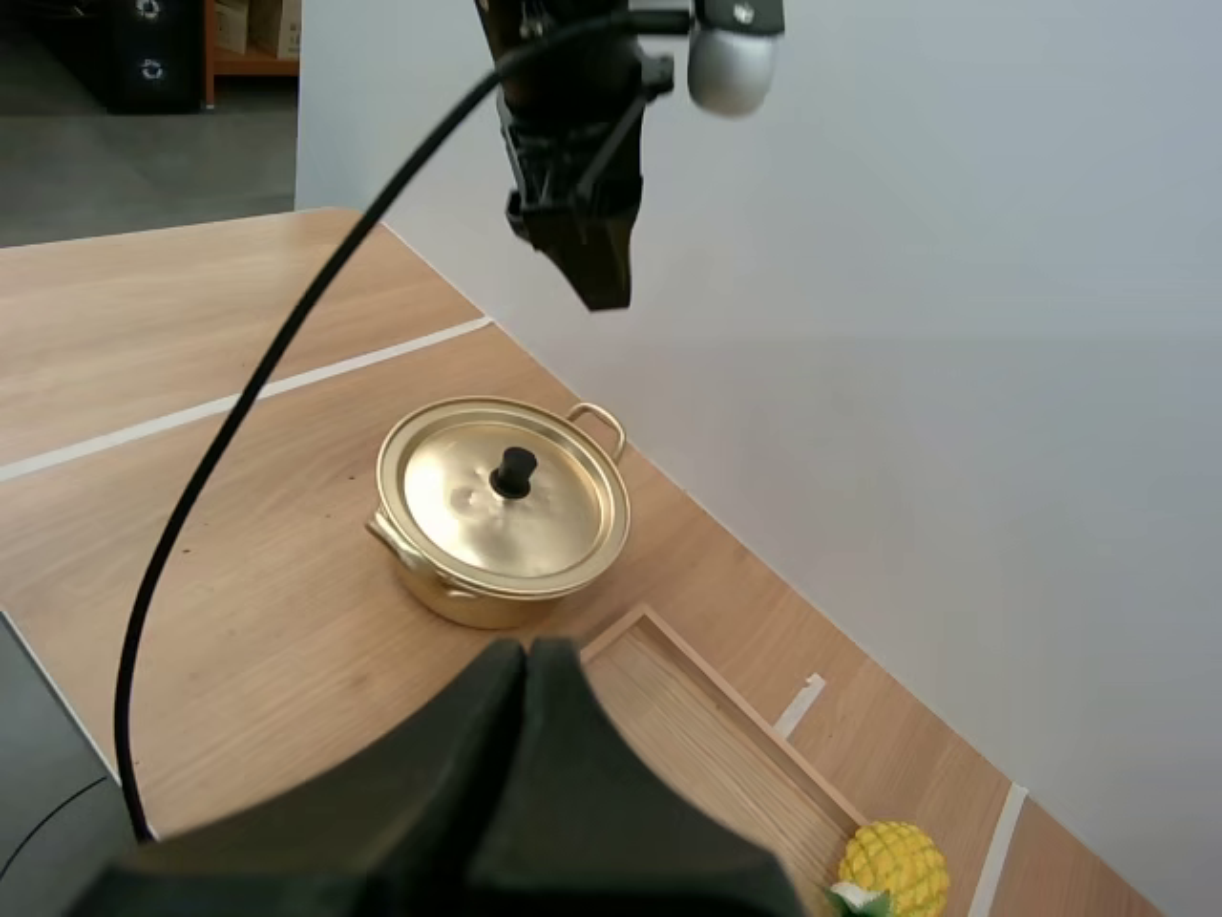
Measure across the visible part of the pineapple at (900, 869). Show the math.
Actual size ≈ 5.9 cm
Edges: (839, 869), (946, 869)
Size in the image = 946 - 839 = 107 px
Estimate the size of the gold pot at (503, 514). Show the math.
Actual size ≈ 16.8 cm
Edges: (375, 512), (629, 512)
Size in the image = 629 - 375 = 254 px
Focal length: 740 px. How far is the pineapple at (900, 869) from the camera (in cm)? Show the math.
Distance = focal length * actual size / size in the image = 740 * 5.9 / 107 = 40.8 cm
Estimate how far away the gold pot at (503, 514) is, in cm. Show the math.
Distance = focal length * actual size / size in the image = 740 * 16.8 / 254 = 48.9 cm
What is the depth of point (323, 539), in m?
0.497
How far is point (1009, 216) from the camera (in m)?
0.431
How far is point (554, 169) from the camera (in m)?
0.289
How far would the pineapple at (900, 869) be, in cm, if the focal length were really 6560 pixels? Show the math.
Distance = focal length * actual size / size in the image = 6560 * 5.9 / 107 = 361.7 cm
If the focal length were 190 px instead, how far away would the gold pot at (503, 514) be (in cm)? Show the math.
Distance = focal length * actual size / size in the image = 190 * 16.8 / 254 = 12.6 cm
